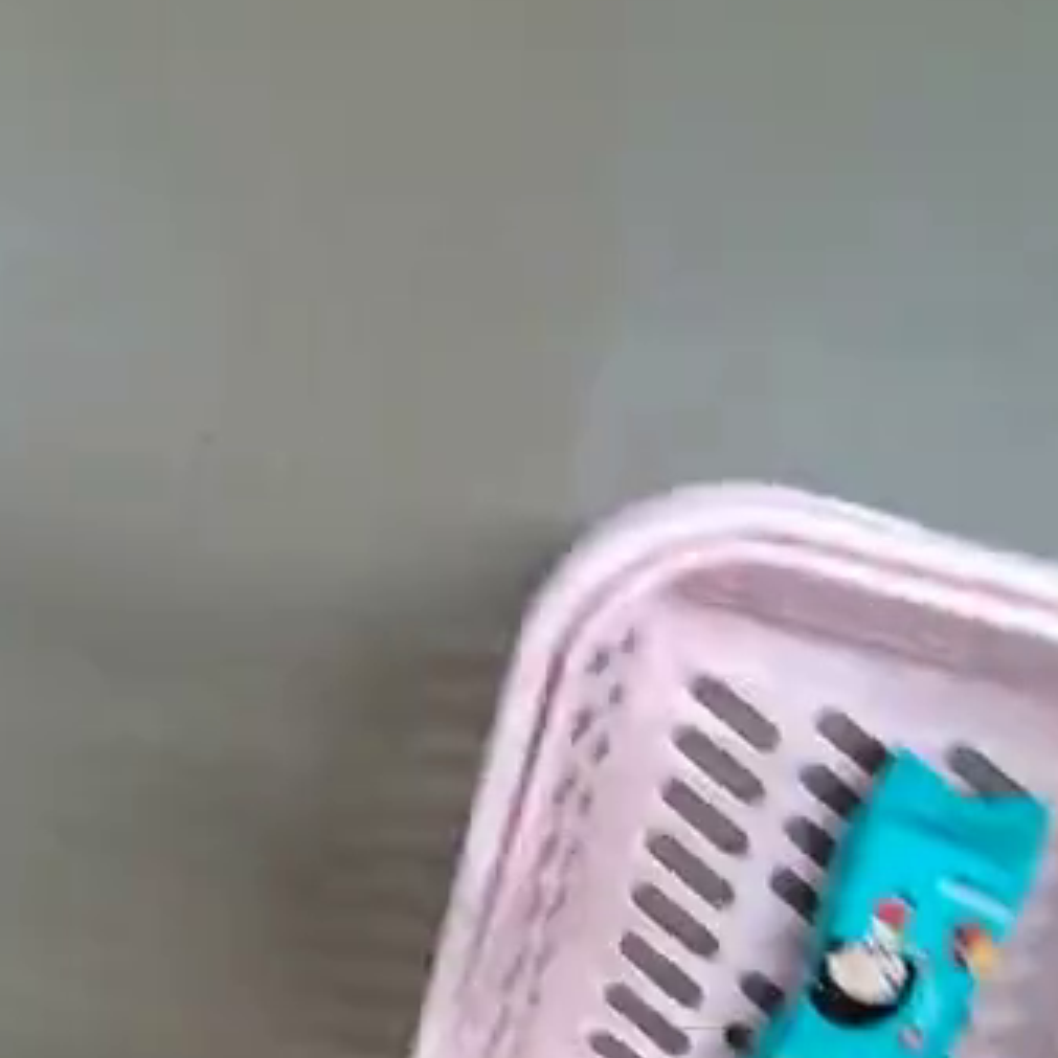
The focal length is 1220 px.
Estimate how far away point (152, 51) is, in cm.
41.5
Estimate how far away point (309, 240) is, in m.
0.41
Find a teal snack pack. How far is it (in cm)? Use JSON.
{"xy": [933, 871], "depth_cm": 35.7}
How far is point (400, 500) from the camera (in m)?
0.41
